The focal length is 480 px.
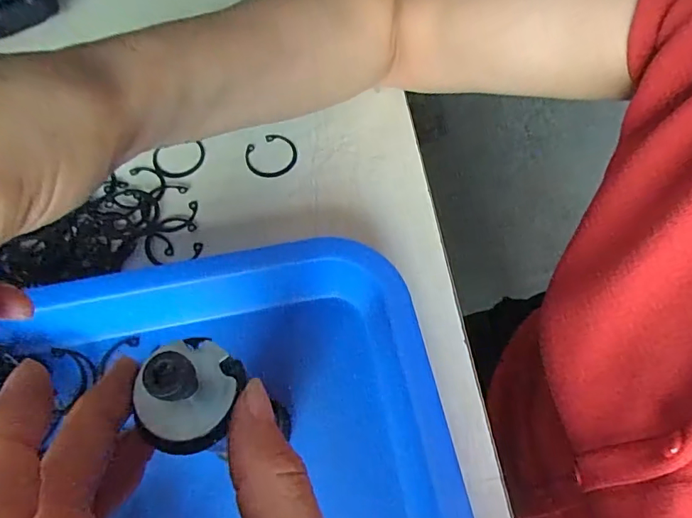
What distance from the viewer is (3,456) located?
3.81 inches

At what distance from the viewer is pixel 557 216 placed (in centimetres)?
116.3

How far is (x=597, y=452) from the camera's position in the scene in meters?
0.226

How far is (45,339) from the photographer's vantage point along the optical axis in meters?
0.271

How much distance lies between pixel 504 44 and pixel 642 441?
0.662 feet

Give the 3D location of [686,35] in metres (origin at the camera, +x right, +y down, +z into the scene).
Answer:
(0.130, -0.086, 0.183)

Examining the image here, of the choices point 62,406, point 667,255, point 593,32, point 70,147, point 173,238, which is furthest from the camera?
point 173,238

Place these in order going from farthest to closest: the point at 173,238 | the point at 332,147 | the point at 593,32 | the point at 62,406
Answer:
1. the point at 332,147
2. the point at 173,238
3. the point at 62,406
4. the point at 593,32

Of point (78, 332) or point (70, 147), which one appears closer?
point (70, 147)

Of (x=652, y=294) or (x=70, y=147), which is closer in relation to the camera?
(x=70, y=147)

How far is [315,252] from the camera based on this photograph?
27.0 cm

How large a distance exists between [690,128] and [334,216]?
19.6cm

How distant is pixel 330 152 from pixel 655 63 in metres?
0.198

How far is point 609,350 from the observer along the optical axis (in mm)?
222

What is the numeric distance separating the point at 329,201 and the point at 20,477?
248 mm

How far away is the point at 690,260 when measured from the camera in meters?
0.187

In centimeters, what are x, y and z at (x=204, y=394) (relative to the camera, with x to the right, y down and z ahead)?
(-4.3, 4.2, 14.6)

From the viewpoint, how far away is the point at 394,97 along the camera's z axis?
0.351m

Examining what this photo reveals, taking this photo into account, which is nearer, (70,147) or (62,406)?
(70,147)

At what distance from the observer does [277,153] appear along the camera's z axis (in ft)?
1.110

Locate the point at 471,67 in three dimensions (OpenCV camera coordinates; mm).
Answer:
(73, -111, 276)

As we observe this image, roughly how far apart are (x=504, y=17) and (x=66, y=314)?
0.280m

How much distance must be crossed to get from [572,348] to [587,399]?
25 millimetres
